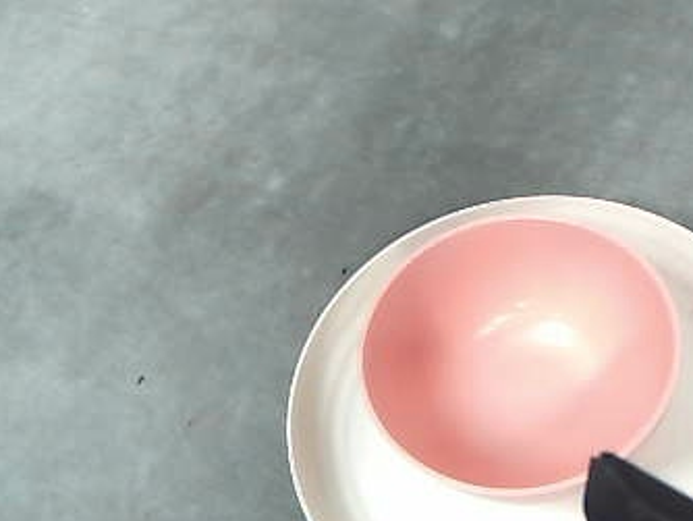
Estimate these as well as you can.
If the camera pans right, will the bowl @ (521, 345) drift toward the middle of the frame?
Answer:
yes
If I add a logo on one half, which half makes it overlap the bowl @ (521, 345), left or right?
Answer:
right
